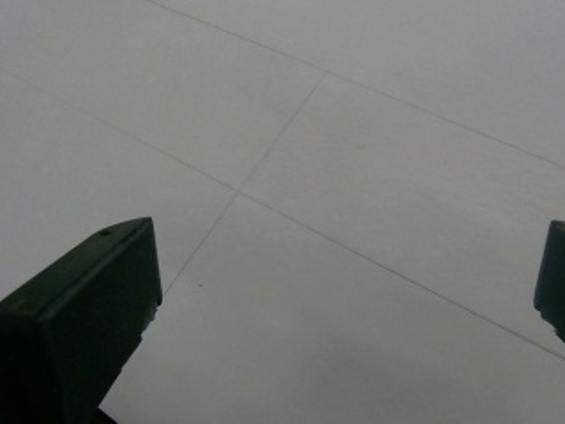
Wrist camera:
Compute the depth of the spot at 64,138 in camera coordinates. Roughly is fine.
22 centimetres
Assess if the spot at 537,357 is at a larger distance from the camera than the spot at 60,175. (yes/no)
no
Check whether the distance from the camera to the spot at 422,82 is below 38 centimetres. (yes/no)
yes
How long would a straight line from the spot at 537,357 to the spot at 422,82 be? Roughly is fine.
15 centimetres
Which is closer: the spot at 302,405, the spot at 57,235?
the spot at 302,405
